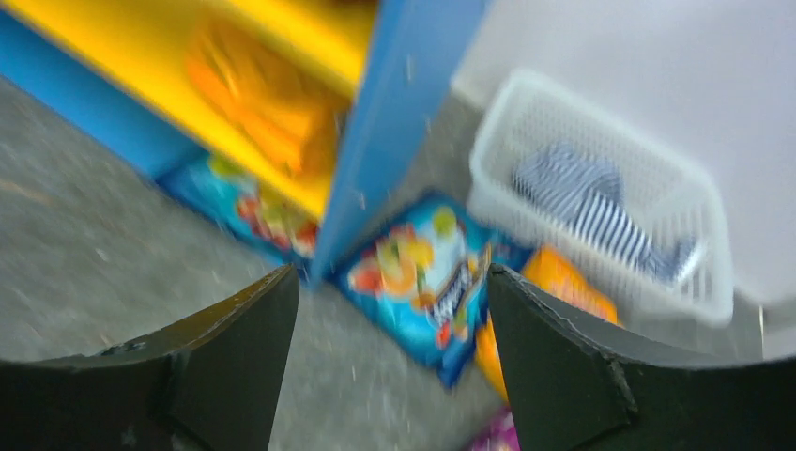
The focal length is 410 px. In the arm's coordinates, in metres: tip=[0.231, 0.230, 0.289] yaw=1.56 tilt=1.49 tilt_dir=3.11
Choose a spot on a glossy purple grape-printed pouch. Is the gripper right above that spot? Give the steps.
Glossy purple grape-printed pouch: at (501, 423)
Going straight down, the gripper lands at: (306, 409)
Offset right in the picture: about 0.169 m
Offset up in the picture: about -0.011 m
Picture right, in the arm's axes = (cos(yaw), sin(yaw)) = (cos(1.56), sin(1.56)) = (0.011, 1.000)
Picture up, in the arm's axes = (-sin(yaw), cos(yaw)) = (-1.000, 0.011)
Move = offset right * picture right + offset up * picture up = 0.169 * (0.011, 1.000) + (-0.011) * (-1.000, 0.011) = (0.013, 0.169) m
Goal = tip + move = (0.231, 0.230) + (0.013, 0.169) = (0.244, 0.399) m
Length of the move = sqrt(0.013^2 + 0.169^2) = 0.169 m
Lined up (within 0.02 m)? 0.169 >= 0.02, so no
